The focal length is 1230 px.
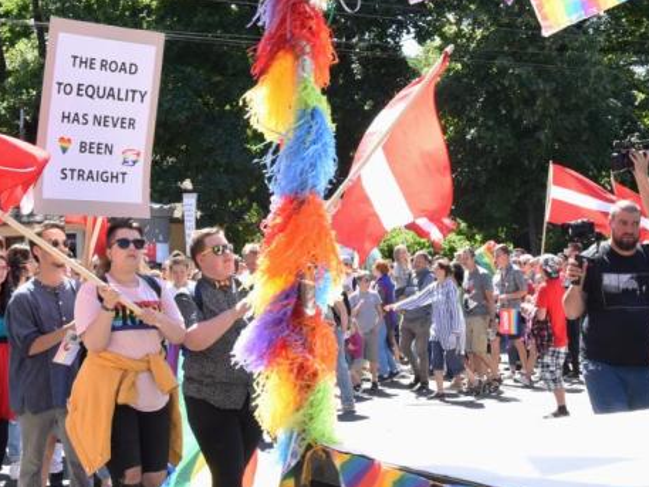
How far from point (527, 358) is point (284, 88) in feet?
43.0

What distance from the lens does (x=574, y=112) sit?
3137cm

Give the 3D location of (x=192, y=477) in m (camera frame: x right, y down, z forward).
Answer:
(-0.92, 1.62, 8.69)

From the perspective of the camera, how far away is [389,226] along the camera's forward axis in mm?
6881

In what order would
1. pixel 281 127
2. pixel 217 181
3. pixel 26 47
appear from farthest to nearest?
pixel 26 47 > pixel 217 181 > pixel 281 127

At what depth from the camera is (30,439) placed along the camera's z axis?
8.61 m

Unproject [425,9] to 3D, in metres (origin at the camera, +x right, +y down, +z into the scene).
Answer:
(2.79, -6.49, 33.86)

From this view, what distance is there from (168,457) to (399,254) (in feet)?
43.5

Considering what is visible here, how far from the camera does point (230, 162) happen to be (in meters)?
30.9

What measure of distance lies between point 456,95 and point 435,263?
15.6 meters

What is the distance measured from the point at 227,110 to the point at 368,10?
4757 mm

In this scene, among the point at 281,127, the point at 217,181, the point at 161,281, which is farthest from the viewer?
the point at 217,181

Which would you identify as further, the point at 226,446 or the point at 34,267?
the point at 34,267

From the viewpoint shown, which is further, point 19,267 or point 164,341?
point 19,267

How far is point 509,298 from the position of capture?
58.4 ft

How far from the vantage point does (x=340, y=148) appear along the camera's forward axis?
35.3 m

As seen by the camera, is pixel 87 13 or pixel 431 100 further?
pixel 87 13

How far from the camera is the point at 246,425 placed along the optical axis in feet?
25.3

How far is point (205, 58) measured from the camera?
32.8 metres

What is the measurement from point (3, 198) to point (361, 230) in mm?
3450

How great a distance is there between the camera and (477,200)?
1288 inches

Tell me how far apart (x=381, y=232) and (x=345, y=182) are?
341 millimetres

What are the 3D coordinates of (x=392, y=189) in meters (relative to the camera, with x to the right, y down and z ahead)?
(0.38, -0.30, 6.88)
